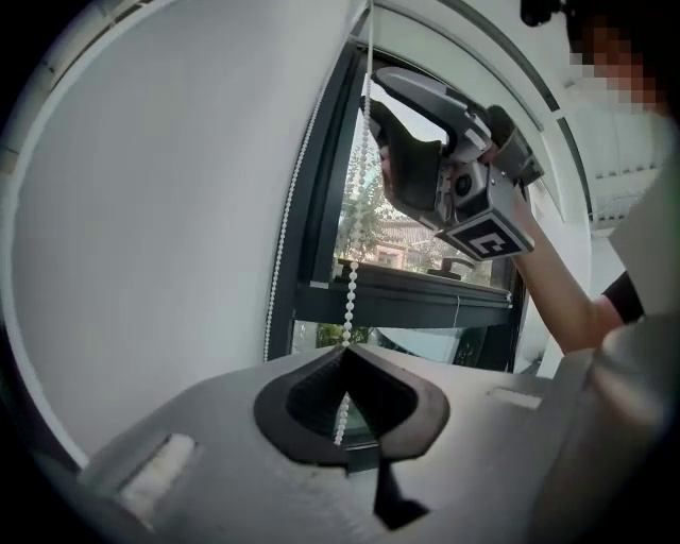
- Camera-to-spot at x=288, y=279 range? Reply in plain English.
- The spot at x=288, y=279 has a depth from the camera of 223 millimeters.
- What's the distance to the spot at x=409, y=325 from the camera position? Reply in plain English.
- From the viewpoint of this photo, the spot at x=409, y=325 is 310 millimeters away.
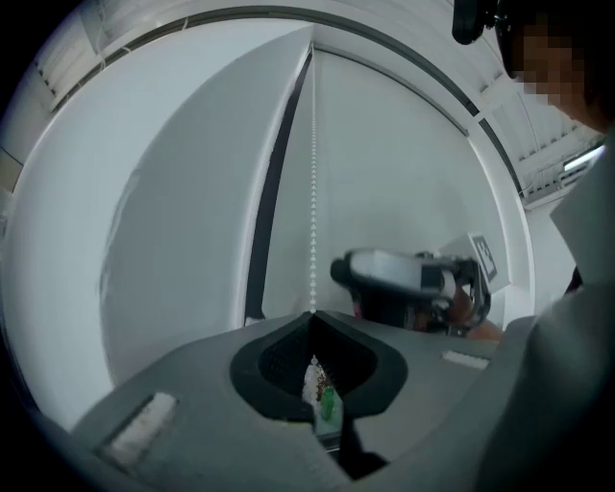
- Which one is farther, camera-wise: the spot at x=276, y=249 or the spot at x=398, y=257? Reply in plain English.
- In terms of distance to the camera, between the spot at x=276, y=249 and the spot at x=398, y=257 the larger belongs to the spot at x=276, y=249.
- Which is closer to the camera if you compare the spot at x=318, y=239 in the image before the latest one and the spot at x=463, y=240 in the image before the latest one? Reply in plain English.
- Between the spot at x=318, y=239 in the image before the latest one and the spot at x=463, y=240 in the image before the latest one, the one more in the foreground is the spot at x=463, y=240 in the image before the latest one.
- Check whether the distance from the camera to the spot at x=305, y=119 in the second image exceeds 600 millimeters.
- no
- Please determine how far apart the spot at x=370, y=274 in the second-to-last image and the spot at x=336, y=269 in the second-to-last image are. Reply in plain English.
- Going straight from the spot at x=370, y=274 in the second-to-last image to the spot at x=336, y=269 in the second-to-last image covers 63 millimeters.
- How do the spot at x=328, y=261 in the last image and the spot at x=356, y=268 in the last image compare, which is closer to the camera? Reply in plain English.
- Between the spot at x=356, y=268 in the last image and the spot at x=328, y=261 in the last image, the nearer to the camera turns out to be the spot at x=356, y=268 in the last image.
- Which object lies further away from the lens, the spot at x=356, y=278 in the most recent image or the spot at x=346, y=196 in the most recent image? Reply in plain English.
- Of the spot at x=356, y=278 in the most recent image and the spot at x=346, y=196 in the most recent image, the more distant from the viewpoint is the spot at x=346, y=196 in the most recent image.
